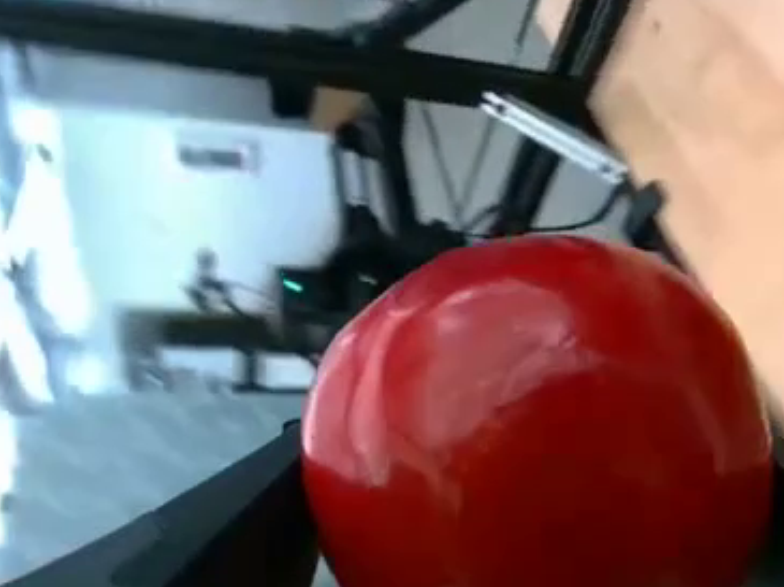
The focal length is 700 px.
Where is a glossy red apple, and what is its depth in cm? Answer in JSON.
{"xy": [542, 463], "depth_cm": 7.4}
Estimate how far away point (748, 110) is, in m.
0.49
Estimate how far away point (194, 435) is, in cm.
244.5
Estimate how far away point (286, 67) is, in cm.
61.2
